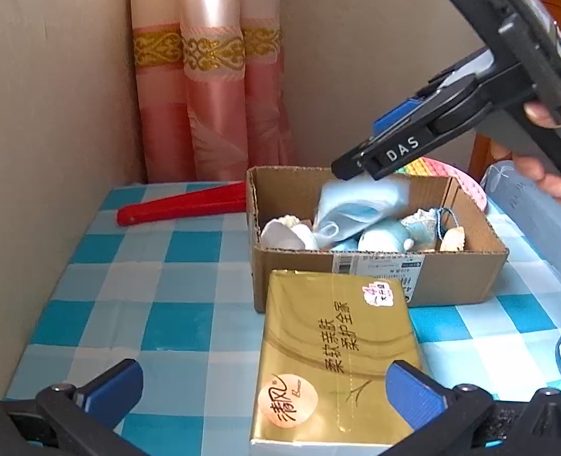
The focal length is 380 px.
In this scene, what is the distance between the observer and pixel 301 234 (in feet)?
1.046

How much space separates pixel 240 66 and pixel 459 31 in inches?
35.51

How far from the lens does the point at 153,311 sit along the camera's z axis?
0.310 metres

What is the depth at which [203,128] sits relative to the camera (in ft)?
1.799

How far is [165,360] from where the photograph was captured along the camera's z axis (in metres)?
0.266

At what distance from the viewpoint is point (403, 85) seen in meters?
1.112

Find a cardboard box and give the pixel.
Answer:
(371, 272)

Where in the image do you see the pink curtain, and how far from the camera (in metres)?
(212, 62), 0.486 metres

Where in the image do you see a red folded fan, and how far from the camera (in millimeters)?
(181,206), 437 millimeters

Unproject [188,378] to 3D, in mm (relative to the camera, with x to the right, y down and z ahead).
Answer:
(-66, 107, 254)

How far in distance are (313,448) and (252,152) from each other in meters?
0.565

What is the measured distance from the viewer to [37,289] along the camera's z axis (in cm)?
29.5

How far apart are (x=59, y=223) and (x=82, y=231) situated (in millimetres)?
57

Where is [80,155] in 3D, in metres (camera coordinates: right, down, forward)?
(-0.231, -0.090, 0.398)

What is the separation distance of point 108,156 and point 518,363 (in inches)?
21.22

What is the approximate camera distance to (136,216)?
0.423 m

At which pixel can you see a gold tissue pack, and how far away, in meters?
(335, 354), 0.201 meters

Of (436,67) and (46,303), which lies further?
(436,67)

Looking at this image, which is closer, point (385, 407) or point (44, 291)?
point (385, 407)

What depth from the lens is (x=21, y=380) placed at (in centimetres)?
23.3

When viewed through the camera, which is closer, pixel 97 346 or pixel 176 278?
pixel 97 346
